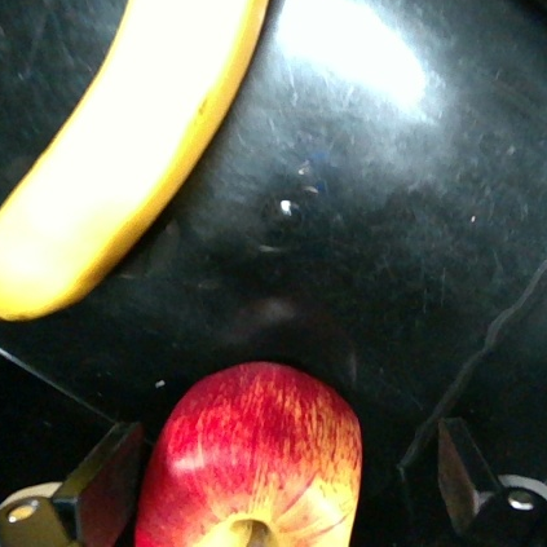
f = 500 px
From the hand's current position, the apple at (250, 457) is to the left.
